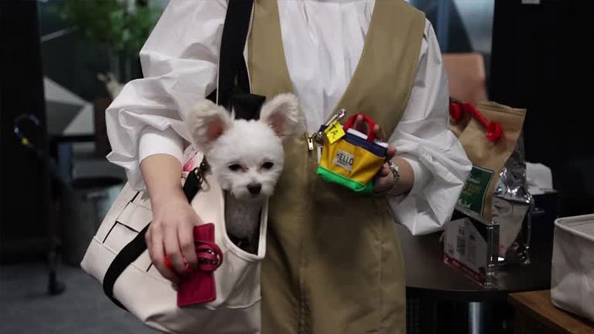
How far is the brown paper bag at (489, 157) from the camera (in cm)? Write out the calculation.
Endpoints: (489, 101), (466, 208)
Actual size ≈ 23.5 cm
Size in pixels = √((489 - 466)² + (208 - 101)²) = 109 px
Focal length ≈ 700 px
Distance = focal length × actual size / size in pixels = 700 × 23.5 / 109 = 150.9 cm
